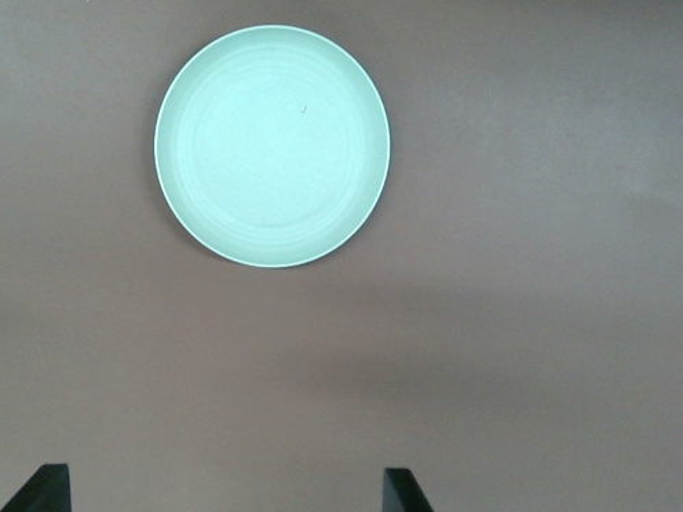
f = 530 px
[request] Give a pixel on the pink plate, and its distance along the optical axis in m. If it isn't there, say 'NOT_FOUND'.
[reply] NOT_FOUND
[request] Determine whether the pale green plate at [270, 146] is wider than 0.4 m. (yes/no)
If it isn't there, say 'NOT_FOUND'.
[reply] no
